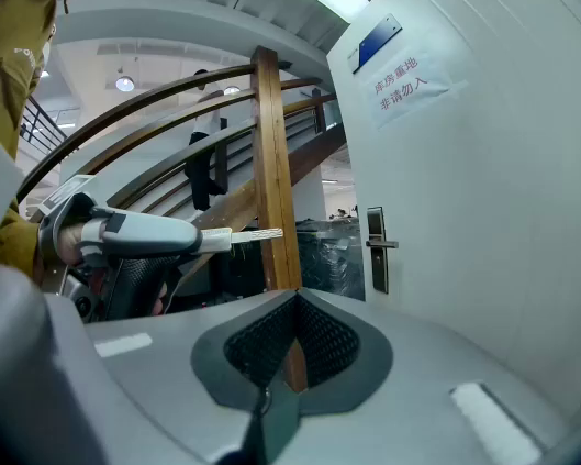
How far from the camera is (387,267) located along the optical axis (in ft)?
1.894

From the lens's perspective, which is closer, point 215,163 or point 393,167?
point 393,167

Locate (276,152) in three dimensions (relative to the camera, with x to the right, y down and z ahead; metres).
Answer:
(-0.079, -0.419, 0.806)

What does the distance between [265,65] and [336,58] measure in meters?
0.484

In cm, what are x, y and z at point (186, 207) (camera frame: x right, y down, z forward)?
(-116.1, -25.6, 167.1)

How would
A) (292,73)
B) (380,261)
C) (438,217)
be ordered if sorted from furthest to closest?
(292,73), (380,261), (438,217)

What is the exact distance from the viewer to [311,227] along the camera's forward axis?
1331 mm

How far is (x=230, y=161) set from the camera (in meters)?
1.905

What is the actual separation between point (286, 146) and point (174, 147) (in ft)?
5.565

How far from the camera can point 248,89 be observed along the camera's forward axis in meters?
0.775

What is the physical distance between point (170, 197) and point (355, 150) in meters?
1.859

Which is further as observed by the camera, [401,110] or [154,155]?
[154,155]

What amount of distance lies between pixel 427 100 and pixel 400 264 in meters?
0.541

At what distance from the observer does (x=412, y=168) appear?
0.416 m

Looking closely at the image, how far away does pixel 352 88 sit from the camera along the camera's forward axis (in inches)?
21.15

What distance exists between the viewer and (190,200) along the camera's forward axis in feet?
5.539

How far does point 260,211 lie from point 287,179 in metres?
0.219

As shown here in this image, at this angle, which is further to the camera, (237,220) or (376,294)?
(237,220)

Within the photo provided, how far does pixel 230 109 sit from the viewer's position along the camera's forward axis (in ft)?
6.231

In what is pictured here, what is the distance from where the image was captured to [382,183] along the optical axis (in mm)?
534

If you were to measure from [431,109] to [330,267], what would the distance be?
114.3 centimetres

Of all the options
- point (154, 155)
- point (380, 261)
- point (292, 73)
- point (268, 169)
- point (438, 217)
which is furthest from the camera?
point (154, 155)

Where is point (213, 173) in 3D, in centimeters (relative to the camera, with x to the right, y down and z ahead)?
(-94.7, -70.4, 184.9)
